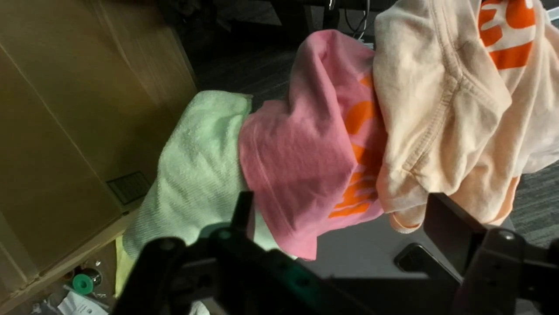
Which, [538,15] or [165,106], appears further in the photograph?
[165,106]

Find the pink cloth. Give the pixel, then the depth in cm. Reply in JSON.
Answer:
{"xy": [301, 148], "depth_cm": 23.7}

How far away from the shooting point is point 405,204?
0.227m

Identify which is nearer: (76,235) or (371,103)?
(371,103)

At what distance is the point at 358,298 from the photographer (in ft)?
0.274

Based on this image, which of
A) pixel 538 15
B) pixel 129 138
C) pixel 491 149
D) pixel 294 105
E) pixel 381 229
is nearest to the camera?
pixel 538 15

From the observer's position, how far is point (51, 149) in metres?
0.396

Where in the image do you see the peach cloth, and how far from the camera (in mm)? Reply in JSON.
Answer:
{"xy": [445, 118], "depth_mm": 208}

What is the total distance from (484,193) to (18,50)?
0.529 m

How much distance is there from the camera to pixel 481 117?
198mm

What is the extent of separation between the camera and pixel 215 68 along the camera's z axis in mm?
1357

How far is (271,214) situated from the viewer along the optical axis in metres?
0.248

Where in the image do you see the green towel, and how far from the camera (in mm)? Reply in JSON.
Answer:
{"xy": [201, 175], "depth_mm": 269}

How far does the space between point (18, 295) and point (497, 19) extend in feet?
2.032

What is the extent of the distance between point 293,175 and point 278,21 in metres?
1.175

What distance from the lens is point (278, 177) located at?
24.5cm

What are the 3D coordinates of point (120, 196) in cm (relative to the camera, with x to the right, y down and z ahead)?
(-20.3, 4.7, 40.7)

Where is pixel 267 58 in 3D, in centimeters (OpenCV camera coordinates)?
(-5.6, -40.9, 130.9)

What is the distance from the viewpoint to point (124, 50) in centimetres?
63.3

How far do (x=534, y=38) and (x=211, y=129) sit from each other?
0.798ft
